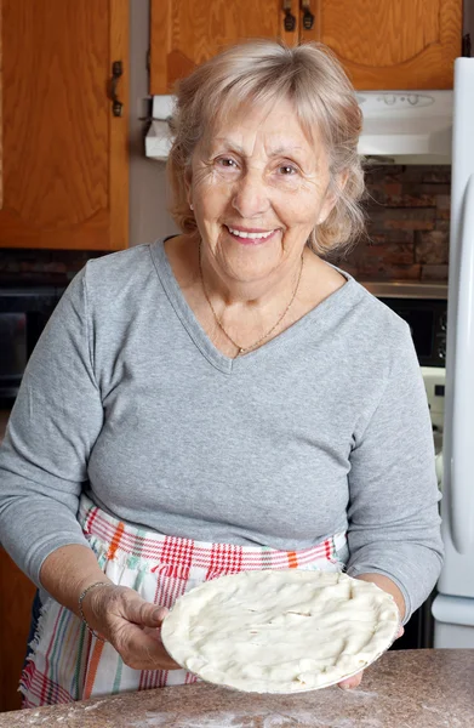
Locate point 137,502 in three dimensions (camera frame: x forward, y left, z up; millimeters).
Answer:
(1318, 135, -188)

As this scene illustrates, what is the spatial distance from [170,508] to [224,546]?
9 cm

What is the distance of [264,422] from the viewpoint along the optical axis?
130cm

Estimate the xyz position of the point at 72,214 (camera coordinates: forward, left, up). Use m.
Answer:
(2.95, 0.50, 0.45)

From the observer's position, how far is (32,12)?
2898mm

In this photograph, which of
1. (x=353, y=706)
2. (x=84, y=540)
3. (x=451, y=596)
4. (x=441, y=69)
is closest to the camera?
(x=353, y=706)

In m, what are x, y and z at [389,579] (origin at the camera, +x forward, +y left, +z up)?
(1.28, -0.20, -0.28)

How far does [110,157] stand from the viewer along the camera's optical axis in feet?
9.55

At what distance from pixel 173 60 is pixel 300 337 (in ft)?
5.69

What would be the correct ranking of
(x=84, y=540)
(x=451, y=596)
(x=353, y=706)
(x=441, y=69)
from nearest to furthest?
1. (x=353, y=706)
2. (x=84, y=540)
3. (x=451, y=596)
4. (x=441, y=69)

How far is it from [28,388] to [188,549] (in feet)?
1.02

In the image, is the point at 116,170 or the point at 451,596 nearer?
the point at 451,596

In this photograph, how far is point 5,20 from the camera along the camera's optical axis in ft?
9.60

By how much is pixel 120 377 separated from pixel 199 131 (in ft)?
1.16

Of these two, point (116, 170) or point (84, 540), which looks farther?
point (116, 170)

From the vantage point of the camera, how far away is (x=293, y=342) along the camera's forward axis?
135cm

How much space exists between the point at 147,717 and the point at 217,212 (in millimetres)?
627

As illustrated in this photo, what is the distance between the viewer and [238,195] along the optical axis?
1.25 metres

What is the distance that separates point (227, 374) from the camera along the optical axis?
132 centimetres

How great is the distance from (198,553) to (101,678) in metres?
0.21

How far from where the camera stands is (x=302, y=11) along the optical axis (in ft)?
8.79

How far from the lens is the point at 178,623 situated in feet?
3.47
